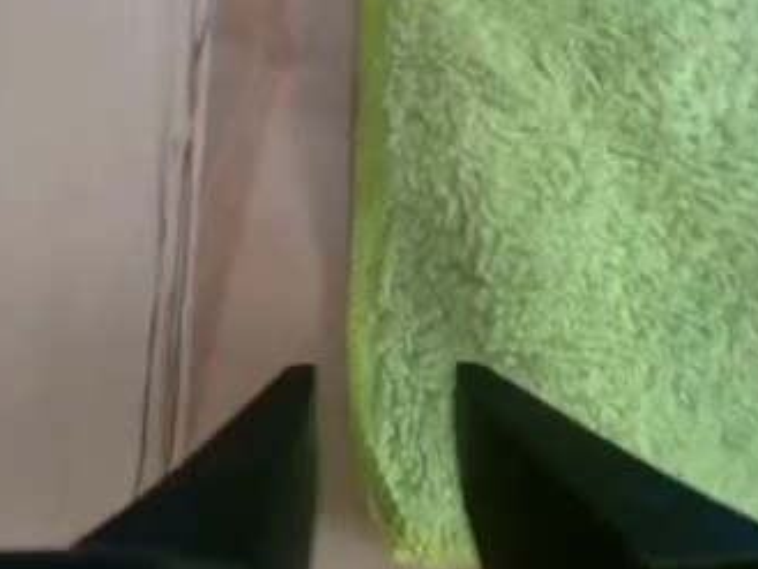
What is the lime towel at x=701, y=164's position relative to the fingertips, in the tool frame?
Options: left: 56 mm; down: 27 mm; forward: 31 mm | left: 56 mm; up: 27 mm; forward: 31 mm | right: 56 mm; up: 27 mm; forward: 31 mm | right: 56 mm; down: 27 mm; forward: 31 mm
right: 56 mm; up: 27 mm; forward: 31 mm
